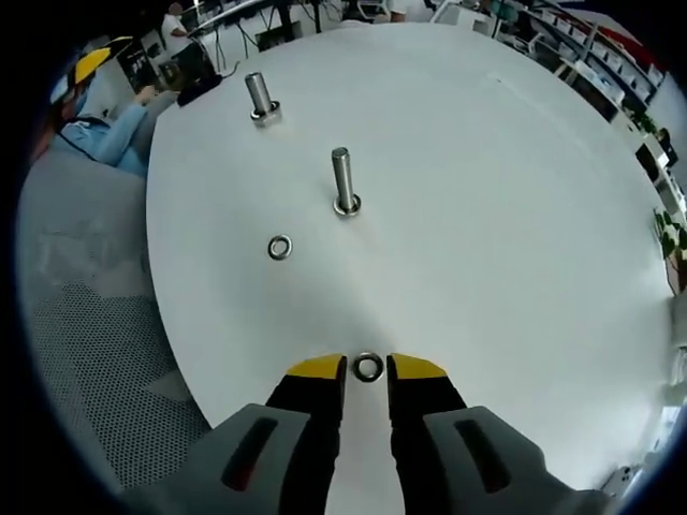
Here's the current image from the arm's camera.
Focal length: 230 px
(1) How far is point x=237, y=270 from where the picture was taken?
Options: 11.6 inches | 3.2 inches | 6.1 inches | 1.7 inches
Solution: 6.1 inches
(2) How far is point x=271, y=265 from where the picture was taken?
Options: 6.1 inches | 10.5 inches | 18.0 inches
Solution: 6.1 inches
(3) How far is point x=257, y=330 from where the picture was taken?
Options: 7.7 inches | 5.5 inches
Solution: 5.5 inches
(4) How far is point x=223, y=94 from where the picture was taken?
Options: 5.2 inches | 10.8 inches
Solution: 10.8 inches
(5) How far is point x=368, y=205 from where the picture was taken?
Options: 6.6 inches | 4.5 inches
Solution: 6.6 inches
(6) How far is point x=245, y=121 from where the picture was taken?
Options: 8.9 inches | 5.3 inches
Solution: 8.9 inches
